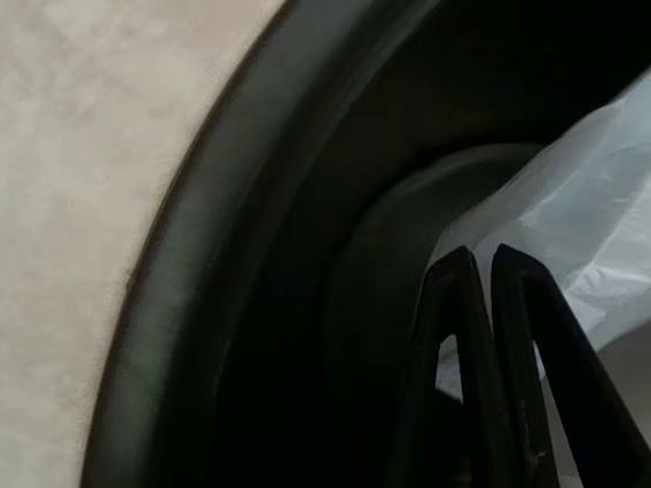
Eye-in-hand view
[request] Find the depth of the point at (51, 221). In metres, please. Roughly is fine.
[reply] 0.36 meters.
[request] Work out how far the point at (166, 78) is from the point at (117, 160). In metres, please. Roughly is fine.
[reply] 0.04 meters.
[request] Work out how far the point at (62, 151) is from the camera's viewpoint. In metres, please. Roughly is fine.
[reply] 0.36 meters.
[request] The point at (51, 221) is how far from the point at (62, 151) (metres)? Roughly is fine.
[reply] 0.03 meters.
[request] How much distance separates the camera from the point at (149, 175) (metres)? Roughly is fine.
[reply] 0.36 meters.
